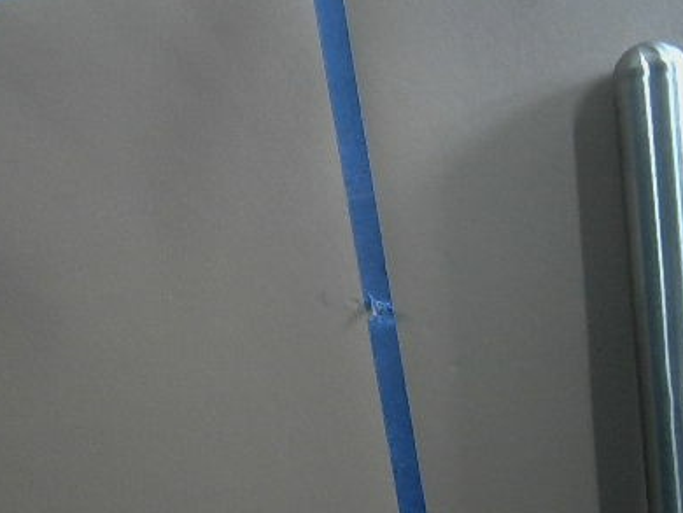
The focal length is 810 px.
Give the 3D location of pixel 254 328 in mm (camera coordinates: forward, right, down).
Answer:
(291, -31, 26)

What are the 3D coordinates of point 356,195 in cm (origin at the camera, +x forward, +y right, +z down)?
(28.8, 0.5, -2.2)

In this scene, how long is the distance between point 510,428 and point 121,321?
0.146 m

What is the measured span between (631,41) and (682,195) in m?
0.057

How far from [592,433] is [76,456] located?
189 millimetres

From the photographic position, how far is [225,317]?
29.0cm

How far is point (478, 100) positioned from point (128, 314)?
0.145 metres

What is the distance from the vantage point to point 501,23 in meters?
0.284

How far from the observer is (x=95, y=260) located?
287 mm

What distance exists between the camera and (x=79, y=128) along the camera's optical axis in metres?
0.282

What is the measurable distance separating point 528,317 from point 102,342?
0.502 ft

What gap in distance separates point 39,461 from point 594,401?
20.3 cm

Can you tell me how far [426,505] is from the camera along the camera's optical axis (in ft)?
0.981

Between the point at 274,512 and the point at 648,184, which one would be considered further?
the point at 274,512

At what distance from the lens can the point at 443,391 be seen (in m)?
0.295

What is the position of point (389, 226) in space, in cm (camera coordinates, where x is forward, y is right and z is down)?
(28.9, 1.7, -1.0)

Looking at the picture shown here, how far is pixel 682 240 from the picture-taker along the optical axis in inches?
10.87

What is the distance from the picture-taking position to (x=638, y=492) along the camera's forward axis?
11.87 inches

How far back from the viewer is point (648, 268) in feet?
0.914
